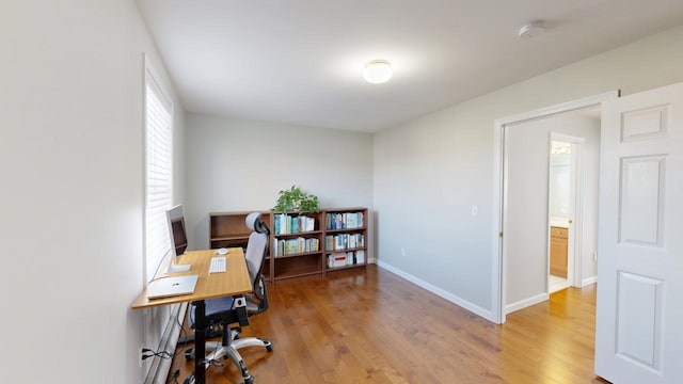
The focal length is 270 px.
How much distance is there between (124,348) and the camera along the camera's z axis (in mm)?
1285

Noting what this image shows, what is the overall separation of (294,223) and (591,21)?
3.64 meters

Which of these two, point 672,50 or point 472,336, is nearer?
point 672,50

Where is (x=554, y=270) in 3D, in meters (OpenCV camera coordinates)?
(3.20, 1.18, 4.07)

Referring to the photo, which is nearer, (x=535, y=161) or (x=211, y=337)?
(x=211, y=337)

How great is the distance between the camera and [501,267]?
9.20 feet

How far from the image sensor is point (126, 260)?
1.36 m

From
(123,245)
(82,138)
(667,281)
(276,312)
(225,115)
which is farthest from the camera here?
(225,115)

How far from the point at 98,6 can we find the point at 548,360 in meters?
3.57

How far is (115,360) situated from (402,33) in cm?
233

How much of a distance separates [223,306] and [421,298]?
2.41m

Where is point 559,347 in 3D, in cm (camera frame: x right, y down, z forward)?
(193, 137, 239)

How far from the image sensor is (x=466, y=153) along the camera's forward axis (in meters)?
3.14

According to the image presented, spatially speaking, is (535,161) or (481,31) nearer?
(481,31)

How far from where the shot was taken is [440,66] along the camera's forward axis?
7.34 ft

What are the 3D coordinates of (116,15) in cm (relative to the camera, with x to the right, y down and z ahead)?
(-105, -82, 126)

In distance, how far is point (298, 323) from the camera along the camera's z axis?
2.78m

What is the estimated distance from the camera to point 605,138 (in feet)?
6.44

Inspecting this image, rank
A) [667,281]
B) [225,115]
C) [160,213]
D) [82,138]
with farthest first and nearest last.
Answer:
[225,115]
[160,213]
[667,281]
[82,138]

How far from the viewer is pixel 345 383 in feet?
6.36

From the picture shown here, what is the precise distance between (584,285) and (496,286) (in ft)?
6.98

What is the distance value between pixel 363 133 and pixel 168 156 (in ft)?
10.5

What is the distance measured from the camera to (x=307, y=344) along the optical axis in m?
2.42
